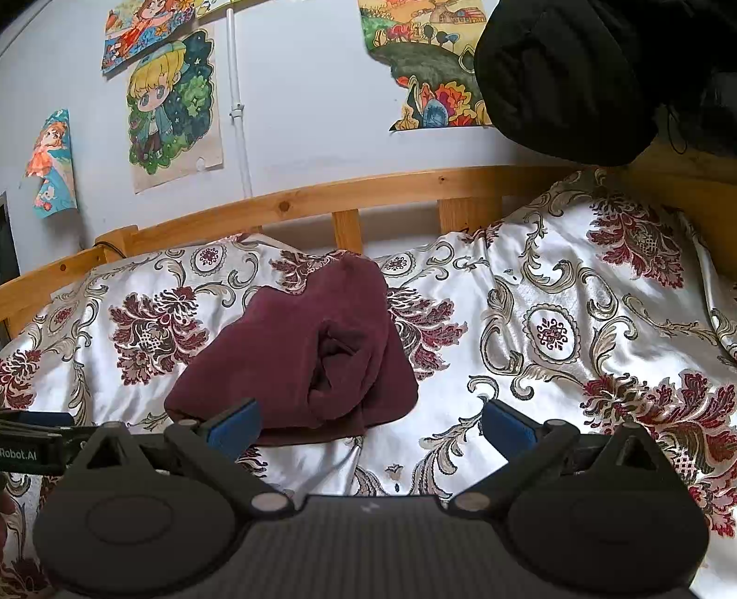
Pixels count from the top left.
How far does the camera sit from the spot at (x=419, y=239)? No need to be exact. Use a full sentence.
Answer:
The distance between the lens and the spot at (x=419, y=239) is 64 cm.
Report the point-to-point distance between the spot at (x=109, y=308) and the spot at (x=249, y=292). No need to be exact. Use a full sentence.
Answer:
Measured in 3D, the distance from the spot at (x=109, y=308) to the spot at (x=249, y=292) is 24 cm.
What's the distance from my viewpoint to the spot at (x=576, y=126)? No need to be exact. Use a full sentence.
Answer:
The scene depth at the spot at (x=576, y=126) is 32 cm.
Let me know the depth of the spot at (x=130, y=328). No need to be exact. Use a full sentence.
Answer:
The spot at (x=130, y=328) has a depth from the camera of 40 cm.
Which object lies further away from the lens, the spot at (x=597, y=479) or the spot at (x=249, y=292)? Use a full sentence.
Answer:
Ranking the spot at (x=597, y=479) and the spot at (x=249, y=292) by depth, the farther comes out as the spot at (x=249, y=292).
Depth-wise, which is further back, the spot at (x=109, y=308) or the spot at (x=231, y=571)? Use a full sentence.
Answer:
Between the spot at (x=109, y=308) and the spot at (x=231, y=571), the one lying at greater depth is the spot at (x=109, y=308).
